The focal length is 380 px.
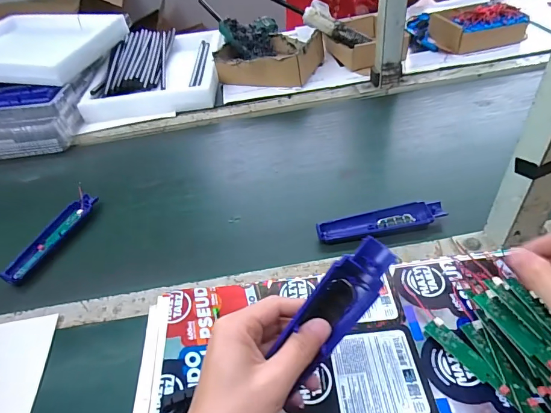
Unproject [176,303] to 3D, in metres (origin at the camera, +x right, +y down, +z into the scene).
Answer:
(-0.115, 0.112, 0.440)

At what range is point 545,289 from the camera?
28.0cm

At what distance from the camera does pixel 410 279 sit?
438 mm

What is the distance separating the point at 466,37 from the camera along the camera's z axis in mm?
850

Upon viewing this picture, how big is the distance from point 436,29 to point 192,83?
59.0 cm

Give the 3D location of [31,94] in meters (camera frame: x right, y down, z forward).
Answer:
(-0.532, -0.244, 0.823)

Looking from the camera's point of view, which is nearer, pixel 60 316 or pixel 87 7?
pixel 60 316

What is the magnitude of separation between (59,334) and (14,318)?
3.30 inches

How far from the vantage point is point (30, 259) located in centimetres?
54.1

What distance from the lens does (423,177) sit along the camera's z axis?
2.274ft

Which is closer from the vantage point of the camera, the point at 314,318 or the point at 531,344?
the point at 314,318

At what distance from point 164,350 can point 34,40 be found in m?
0.970

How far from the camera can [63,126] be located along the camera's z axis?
0.767m

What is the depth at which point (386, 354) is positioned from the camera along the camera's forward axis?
38.2 centimetres

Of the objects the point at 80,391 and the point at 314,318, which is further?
the point at 80,391

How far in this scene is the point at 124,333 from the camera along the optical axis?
443mm

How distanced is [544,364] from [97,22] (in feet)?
3.906

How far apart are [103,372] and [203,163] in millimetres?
402

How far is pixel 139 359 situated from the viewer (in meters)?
0.415

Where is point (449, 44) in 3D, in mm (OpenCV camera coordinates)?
(403, -374, 883)

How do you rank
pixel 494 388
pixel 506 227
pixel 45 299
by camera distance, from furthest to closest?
1. pixel 45 299
2. pixel 506 227
3. pixel 494 388

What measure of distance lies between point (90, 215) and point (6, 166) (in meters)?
0.285

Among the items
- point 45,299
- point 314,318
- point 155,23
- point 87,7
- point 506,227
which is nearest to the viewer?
point 314,318
